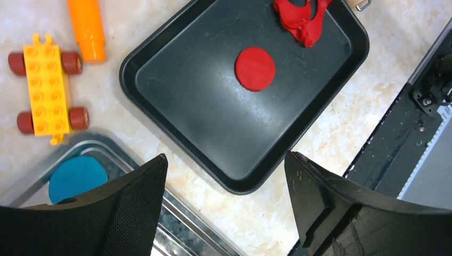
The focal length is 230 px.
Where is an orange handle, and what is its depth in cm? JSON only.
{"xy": [83, 30], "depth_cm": 25.4}
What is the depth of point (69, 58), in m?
0.25
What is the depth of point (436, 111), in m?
0.45
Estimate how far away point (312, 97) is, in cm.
37.5
